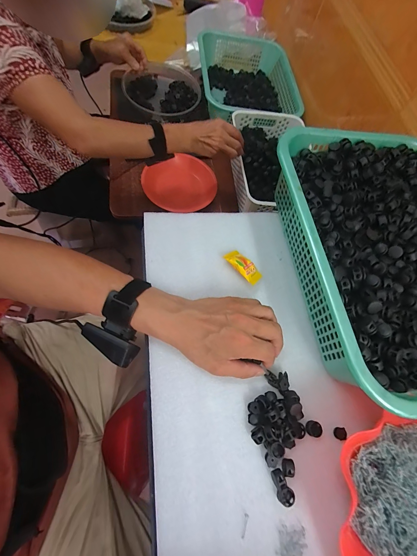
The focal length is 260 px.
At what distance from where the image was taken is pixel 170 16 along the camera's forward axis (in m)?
1.08

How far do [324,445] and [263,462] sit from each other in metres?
0.08

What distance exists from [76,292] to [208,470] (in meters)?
0.25

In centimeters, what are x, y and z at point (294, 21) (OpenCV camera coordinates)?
(32.4, -96.6, 96.3)

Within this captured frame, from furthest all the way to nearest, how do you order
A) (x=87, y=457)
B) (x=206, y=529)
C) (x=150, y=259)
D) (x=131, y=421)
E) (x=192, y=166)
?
1. (x=192, y=166)
2. (x=131, y=421)
3. (x=87, y=457)
4. (x=150, y=259)
5. (x=206, y=529)

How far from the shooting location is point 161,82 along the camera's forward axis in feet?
2.79

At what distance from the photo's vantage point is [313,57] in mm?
774

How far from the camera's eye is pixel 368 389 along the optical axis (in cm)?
24.0

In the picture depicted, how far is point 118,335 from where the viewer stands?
1.015ft

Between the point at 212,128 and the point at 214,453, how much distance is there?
1.874 feet

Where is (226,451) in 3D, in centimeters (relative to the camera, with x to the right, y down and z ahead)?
(2.0, 19.4, 28.7)

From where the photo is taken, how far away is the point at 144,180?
2.273 feet

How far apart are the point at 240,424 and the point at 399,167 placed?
44.3 centimetres

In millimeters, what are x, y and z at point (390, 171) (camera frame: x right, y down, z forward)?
(285, -167, 401)

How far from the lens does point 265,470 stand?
287 millimetres

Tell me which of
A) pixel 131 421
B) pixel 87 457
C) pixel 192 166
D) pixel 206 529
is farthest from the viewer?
pixel 192 166

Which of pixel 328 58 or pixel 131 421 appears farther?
pixel 328 58

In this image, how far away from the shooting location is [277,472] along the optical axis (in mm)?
282

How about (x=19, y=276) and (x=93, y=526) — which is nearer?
(x=19, y=276)

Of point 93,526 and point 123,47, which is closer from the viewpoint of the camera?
point 93,526

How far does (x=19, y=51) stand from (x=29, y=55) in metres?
0.01

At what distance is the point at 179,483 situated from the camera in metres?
0.27

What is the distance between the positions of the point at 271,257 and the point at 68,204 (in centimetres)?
70.0
